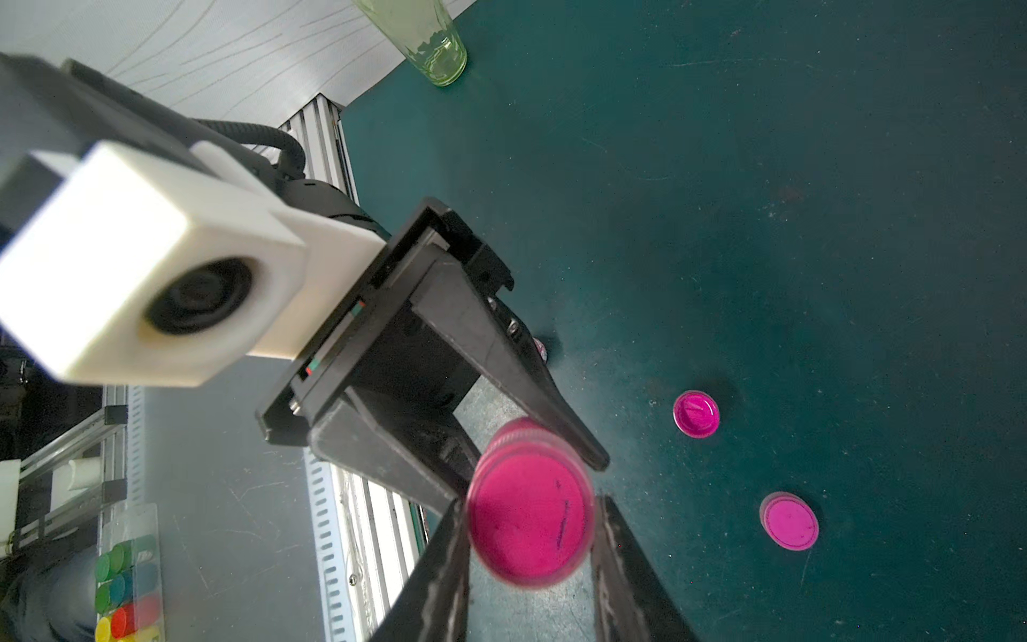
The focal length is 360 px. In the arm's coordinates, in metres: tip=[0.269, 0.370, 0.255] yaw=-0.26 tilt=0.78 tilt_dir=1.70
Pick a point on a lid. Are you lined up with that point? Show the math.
Lid: at (531, 517)
Going straight down, the gripper lands at: (525, 519)
Offset right in the picture ≈ 0.005 m
Offset up in the picture ≈ 0.002 m
Picture right, in the arm's axes = (cos(yaw), sin(yaw)) = (cos(-0.26), sin(-0.26)) = (0.966, -0.257)
Picture up, in the arm's axes = (-sin(yaw), cos(yaw)) = (0.257, 0.966)
Move = offset right · picture right + offset up · picture up = 0.005 · (0.966, -0.257) + 0.002 · (0.257, 0.966) = (0.005, 0.001) m
Target = tip + move = (0.269, 0.370) + (0.005, 0.001) = (0.274, 0.371) m
Length of the move = √(0.005² + 0.001²) = 0.005 m
Lined up (within 0.02 m)? 0.005 < 0.02, so yes
